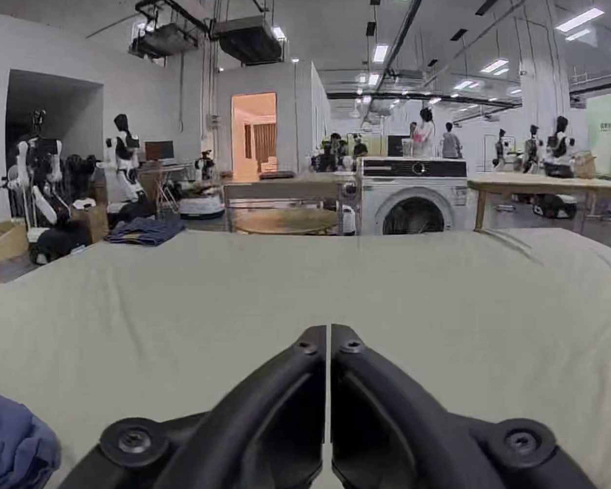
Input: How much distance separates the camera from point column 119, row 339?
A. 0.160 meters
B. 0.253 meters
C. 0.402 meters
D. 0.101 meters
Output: C.
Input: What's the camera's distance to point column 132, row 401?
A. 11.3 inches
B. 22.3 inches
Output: A.
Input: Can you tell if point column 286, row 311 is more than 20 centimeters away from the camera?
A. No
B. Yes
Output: B.
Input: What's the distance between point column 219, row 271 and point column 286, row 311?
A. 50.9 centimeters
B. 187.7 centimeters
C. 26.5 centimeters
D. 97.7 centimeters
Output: C.
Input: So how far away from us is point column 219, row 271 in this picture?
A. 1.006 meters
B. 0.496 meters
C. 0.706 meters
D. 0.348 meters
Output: C.
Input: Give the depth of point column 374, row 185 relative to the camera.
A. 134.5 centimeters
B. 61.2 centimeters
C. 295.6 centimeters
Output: A.
